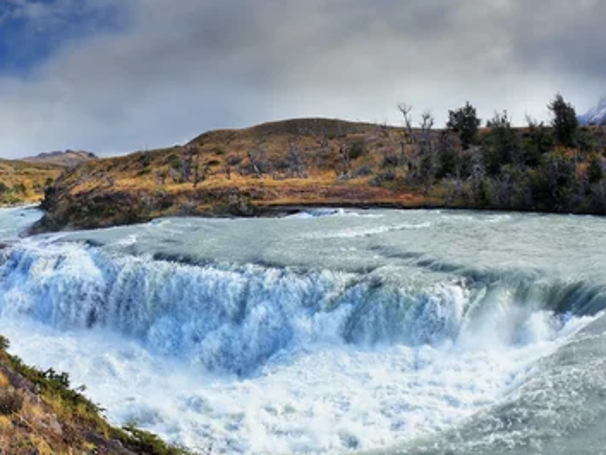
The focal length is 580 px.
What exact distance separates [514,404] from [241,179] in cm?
5764

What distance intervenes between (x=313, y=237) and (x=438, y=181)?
105 ft

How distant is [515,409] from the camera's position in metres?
14.5

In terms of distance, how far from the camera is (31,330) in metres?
28.2

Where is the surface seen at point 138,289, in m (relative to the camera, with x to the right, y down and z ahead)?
(-7.47, 2.80, 26.81)

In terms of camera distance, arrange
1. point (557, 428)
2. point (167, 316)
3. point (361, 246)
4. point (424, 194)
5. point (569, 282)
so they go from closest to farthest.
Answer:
point (557, 428) < point (569, 282) < point (167, 316) < point (361, 246) < point (424, 194)

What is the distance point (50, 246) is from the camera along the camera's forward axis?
3691 cm

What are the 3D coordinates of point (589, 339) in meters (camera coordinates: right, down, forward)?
(8.50, 3.30, 17.07)

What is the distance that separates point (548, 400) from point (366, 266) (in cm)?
1072

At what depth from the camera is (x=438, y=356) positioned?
18605mm

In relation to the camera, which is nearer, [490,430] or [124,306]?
[490,430]

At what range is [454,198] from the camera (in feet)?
174

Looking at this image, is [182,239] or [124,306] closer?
[124,306]

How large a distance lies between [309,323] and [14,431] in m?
13.3

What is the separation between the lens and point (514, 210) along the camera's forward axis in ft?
159

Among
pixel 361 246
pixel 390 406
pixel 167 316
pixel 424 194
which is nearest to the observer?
pixel 390 406

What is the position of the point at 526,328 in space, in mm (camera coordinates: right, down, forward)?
(7338, 3322, 18989)

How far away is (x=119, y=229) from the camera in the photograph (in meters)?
44.4

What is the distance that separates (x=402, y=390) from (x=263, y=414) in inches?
158

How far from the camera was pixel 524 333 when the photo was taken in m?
18.9

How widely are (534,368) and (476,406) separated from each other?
7.96 ft

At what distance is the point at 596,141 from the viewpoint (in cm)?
6694

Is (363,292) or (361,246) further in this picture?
(361,246)
